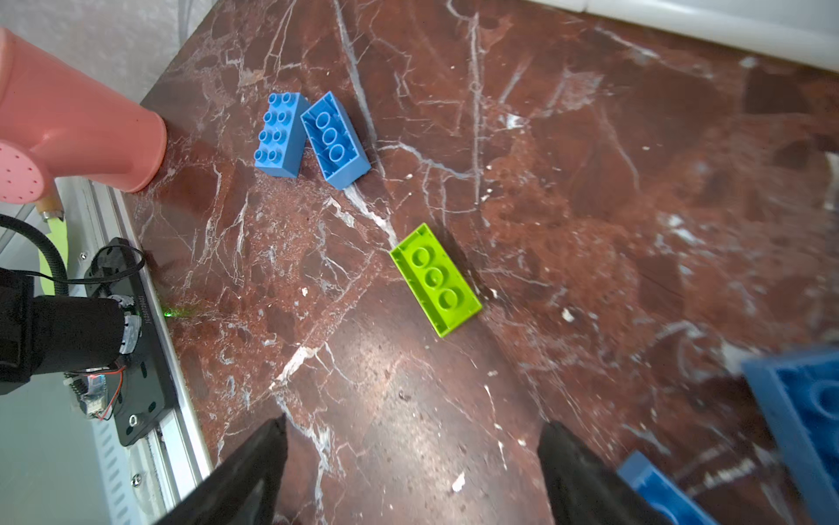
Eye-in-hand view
<question>If you spun the picture half a turn, which of the blue lego @ <336, 145> or the lime green lego @ <441, 290> would sit higher in the frame?</question>
<answer>the lime green lego</answer>
<question>Suppose the wrist-camera picture is spun 180 degrees. Of the blue lego @ <336, 145> or the lime green lego @ <441, 290>, which ends up closer to the image's bottom?</question>
<answer>the blue lego</answer>
<question>Which direction, right or left, do you sweep the blue lego @ <336, 145> to get it farther from the gripper, as the camera sees it?</question>
<answer>left</answer>
